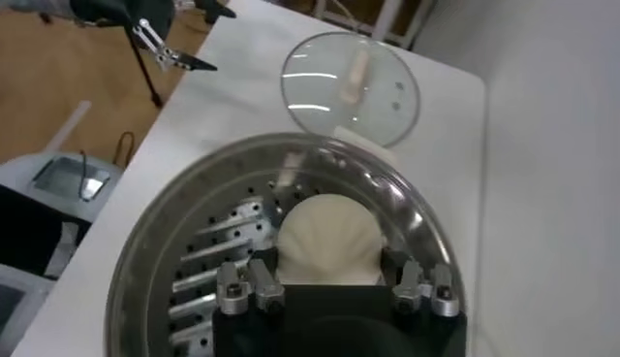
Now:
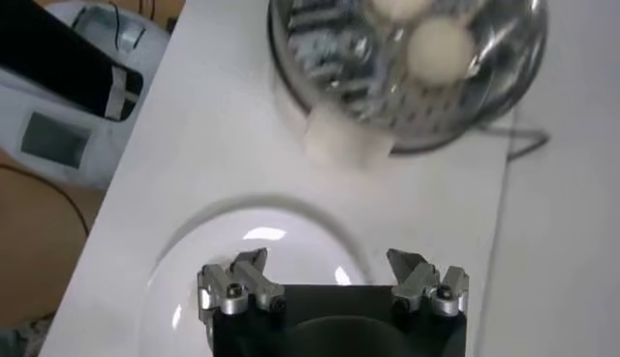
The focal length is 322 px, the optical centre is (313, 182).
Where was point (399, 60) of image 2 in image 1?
hidden
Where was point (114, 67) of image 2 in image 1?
[65, 222]
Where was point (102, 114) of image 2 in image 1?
[42, 274]
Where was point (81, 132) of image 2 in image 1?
[13, 294]
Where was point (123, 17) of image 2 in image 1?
[90, 168]
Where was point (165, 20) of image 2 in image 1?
hidden
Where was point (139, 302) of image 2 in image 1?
out of view
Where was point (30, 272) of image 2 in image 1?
out of view
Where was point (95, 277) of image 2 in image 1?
out of view
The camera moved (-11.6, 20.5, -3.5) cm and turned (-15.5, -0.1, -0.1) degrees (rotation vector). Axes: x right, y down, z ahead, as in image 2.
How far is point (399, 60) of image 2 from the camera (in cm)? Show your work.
In image 1: hidden, so can't triangulate
Estimated depth ≈ 37.5 cm
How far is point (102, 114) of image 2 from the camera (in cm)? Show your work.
In image 1: (42, 274)
Lens distortion: small
With the camera's turn undone = (42, 274) rotated by (15.5, 0.1, 0.1) degrees = (53, 184)
Shift in y = 184 - 114 = 70 px
Pixels from centre = 184 - 182 = 2 px
Depth = (focal length × move down - pixels from centre × move ahead) / shift = (322 × 20.5 - 2 × (-3.5)) / 70 = (6601 - (-7)) / 70 = 6608 / 70 = 94.4 cm
